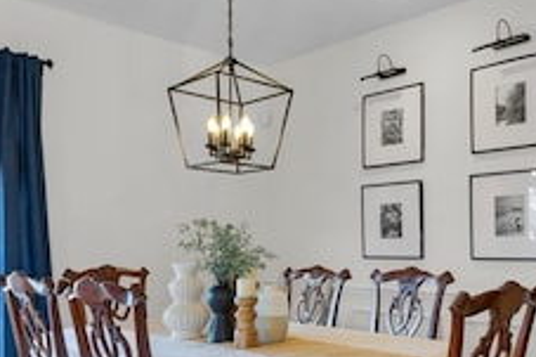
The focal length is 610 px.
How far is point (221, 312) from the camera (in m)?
2.564
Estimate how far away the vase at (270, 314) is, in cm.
257.2
